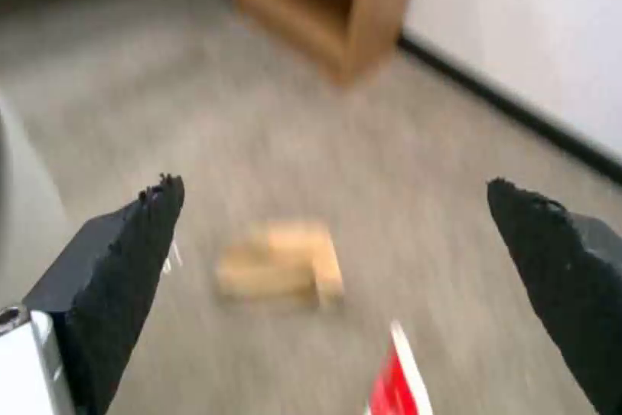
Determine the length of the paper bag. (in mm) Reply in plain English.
192 mm or so.
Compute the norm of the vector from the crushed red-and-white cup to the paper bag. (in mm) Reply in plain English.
Straight line: 200 mm.
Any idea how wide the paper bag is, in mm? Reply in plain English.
127 mm or so.
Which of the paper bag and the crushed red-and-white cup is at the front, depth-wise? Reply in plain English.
Should be the crushed red-and-white cup.
